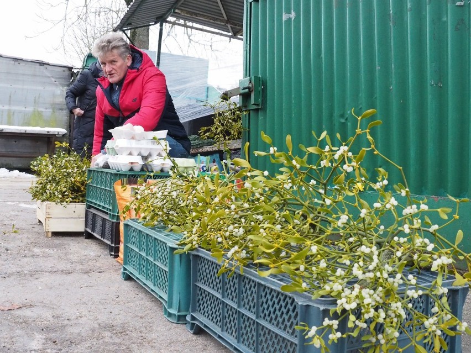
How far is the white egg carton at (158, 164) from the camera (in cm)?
371.5
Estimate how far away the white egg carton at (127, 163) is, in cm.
359.0
